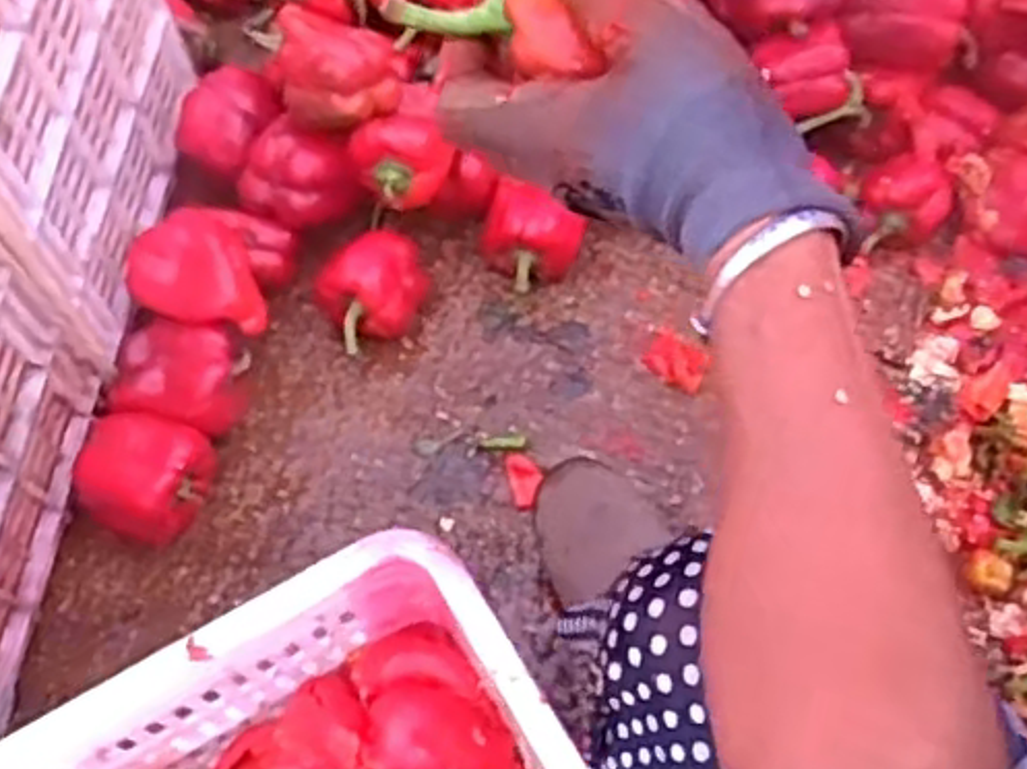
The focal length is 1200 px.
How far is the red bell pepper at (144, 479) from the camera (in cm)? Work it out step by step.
Endpoints: (79, 452), (203, 501)
True size: about 10.2 cm
Size in pixels = sqrt((203 - 79)^2 + (501 - 452)^2) = 133 px
Distance = focal length * true size / size in pixels = 1200 * 10.2 / 133 = 92.0 cm
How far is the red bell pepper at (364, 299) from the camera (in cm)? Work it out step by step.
Endpoints: (319, 306), (419, 252)
True size: about 9.1 cm
Size in pixels = sqrt((419 - 319)^2 + (306 - 252)^2) = 114 px
Distance = focal length * true size / size in pixels = 1200 * 9.1 / 114 = 95.8 cm
